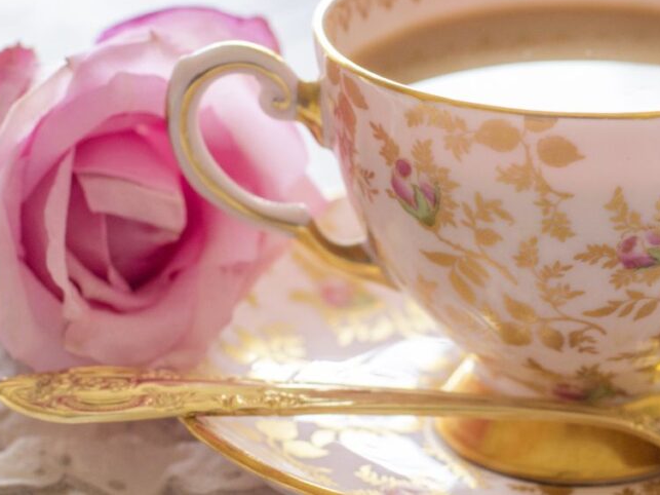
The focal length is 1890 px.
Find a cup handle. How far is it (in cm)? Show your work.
Location: (275, 105)
Endpoints: (193, 52), (385, 283)
Apparent span = √((385 − 193)² + (283 − 52)²) = 300 px
Physical span ≈ 4.6 cm
Distance from the camera = focal length × physical span ÷ apparent span = 1890 × 4.6 ÷ 300 = 29.0 cm
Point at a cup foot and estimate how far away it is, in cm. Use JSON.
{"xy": [557, 443], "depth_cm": 28.4}
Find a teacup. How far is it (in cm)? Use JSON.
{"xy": [594, 176], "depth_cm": 25.8}
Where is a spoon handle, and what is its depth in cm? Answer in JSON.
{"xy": [264, 397], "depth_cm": 27.9}
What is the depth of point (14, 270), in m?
0.284
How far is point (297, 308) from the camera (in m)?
0.325
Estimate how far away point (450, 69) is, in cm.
31.9
